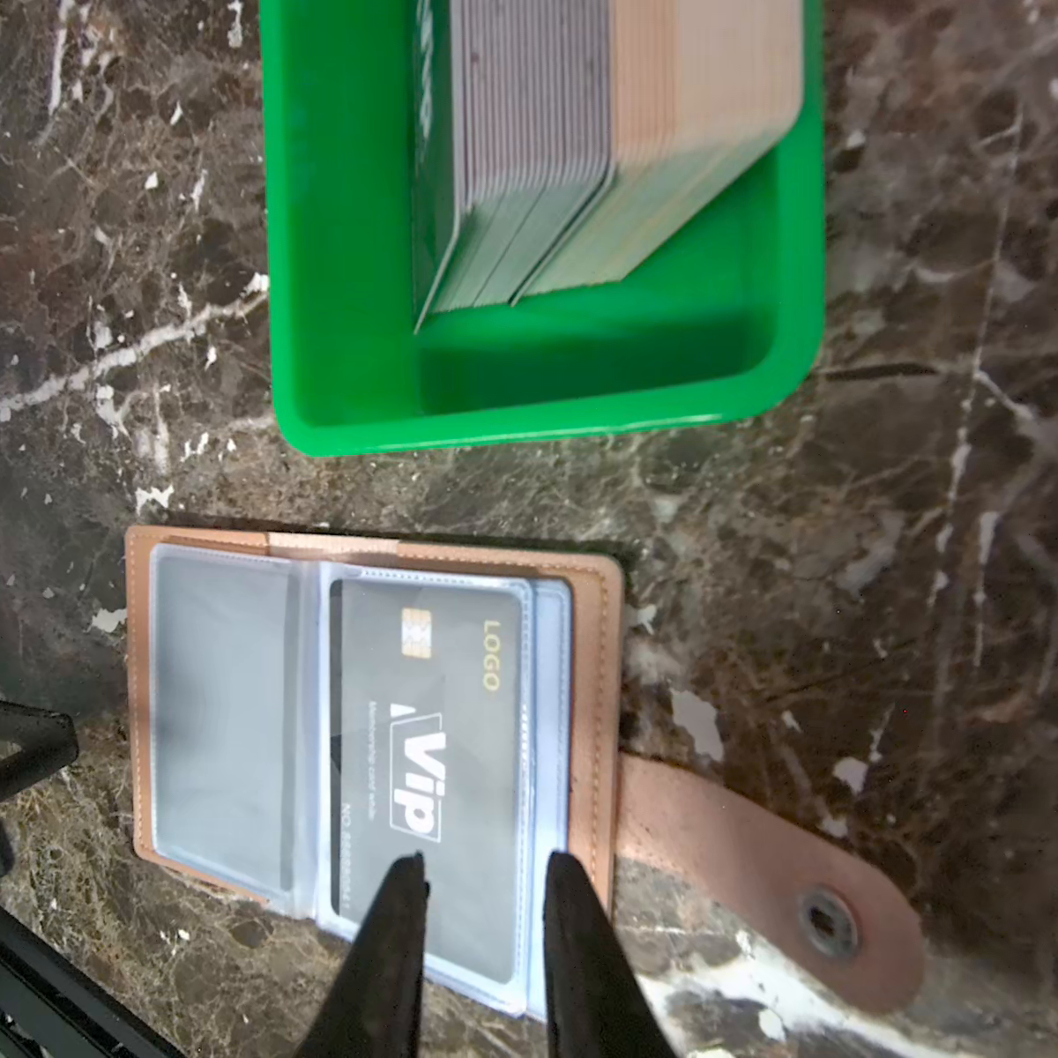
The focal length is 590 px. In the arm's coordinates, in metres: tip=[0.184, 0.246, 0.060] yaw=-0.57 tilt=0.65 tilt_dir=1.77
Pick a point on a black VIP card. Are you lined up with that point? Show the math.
Black VIP card: at (424, 641)
Going straight down, the gripper lands at: (560, 790)
Gap right in the picture: about -0.034 m
Gap up in the picture: about 0.029 m
Picture right, in the arm's axes = (cos(yaw), sin(yaw)) = (cos(-0.57), sin(-0.57)) = (0.842, -0.540)
Picture up, in the arm's axes = (-sin(yaw), cos(yaw)) = (0.540, 0.842)
Move = gap right * picture right + gap up * picture up = -0.034 * (0.842, -0.540) + 0.029 * (0.540, 0.842) = (-0.013, 0.043) m
Goal = tip + move = (0.184, 0.246) + (-0.013, 0.043) = (0.171, 0.289) m
Distance to move = sqrt((-0.013)^2 + 0.043^2) = 0.045 m
Lined up (within 0.02 m)? 0.045 >= 0.02, so no
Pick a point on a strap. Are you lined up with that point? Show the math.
Strap: at (812, 897)
Going straight down, the gripper lands at: (560, 790)
Gap right in the picture: about 0.049 m
Gap up in the picture: about -0.013 m
Picture right, in the arm's axes = (cos(yaw), sin(yaw)) = (cos(-0.57), sin(-0.57)) = (0.842, -0.540)
Picture up, in the arm's axes = (-sin(yaw), cos(yaw)) = (0.540, 0.842)
Move = gap right * picture right + gap up * picture up = 0.049 * (0.842, -0.540) + (-0.013) * (0.540, 0.842) = (0.034, -0.037) m
Goal = tip + move = (0.184, 0.246) + (0.034, -0.037) = (0.218, 0.209) m
Distance to move = sqrt(0.034^2 + (-0.037)^2) = 0.050 m
Lined up (within 0.02 m)? 0.050 >= 0.02, so no
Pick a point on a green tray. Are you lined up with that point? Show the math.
Green tray: at (689, 343)
Going straight down, the gripper lands at: (560, 790)
Gap right in the picture: about 0.026 m
Gap up in the picture: about 0.089 m
Picture right, in the arm's axes = (cos(yaw), sin(yaw)) = (cos(-0.57), sin(-0.57)) = (0.842, -0.540)
Picture up, in the arm's axes = (-sin(yaw), cos(yaw)) = (0.540, 0.842)
Move = gap right * picture right + gap up * picture up = 0.026 * (0.842, -0.540) + 0.089 * (0.540, 0.842) = (0.070, 0.061) m
Goal = tip + move = (0.184, 0.246) + (0.070, 0.061) = (0.254, 0.307) m
Distance to move = sqrt(0.070^2 + 0.061^2) = 0.093 m
Lined up (within 0.02 m)? 0.093 >= 0.02, so no
